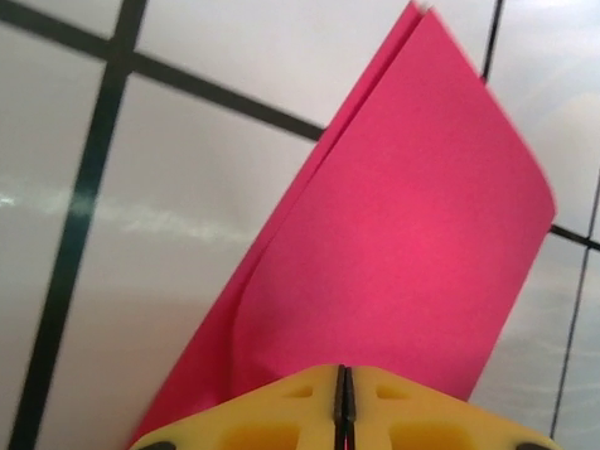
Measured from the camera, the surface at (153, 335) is 9.2 centimeters away.
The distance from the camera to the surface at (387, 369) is 13.2 centimeters.
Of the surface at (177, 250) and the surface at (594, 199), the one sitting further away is the surface at (594, 199).
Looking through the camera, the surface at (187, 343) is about 9.6 centimeters away.
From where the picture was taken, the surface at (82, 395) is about 8.6 centimeters away.
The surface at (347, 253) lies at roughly 11.8 centimeters from the camera.
